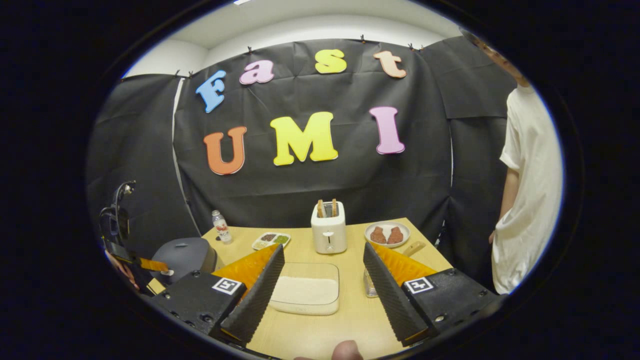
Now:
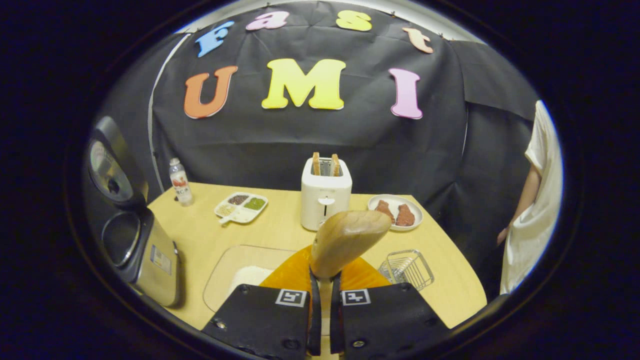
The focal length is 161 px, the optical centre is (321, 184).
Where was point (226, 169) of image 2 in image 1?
[254, 214]
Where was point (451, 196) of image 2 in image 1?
[450, 208]
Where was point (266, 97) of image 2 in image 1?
[276, 155]
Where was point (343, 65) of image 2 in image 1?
[331, 116]
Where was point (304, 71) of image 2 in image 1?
[301, 128]
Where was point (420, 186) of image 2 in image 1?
[417, 207]
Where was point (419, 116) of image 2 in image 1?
[402, 149]
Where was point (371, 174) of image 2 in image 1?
[372, 206]
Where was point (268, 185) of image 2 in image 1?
[290, 224]
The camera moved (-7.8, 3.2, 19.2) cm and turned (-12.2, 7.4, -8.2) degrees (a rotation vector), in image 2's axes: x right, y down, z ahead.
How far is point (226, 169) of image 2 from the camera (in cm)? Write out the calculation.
In image 1: (254, 214)
Lens distortion: too large to triangulate
Depth by eye ≈ 66.0 cm
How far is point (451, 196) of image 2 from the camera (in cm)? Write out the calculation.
In image 1: (450, 208)
Lens distortion: too large to triangulate
Depth by eye ≈ 76.0 cm
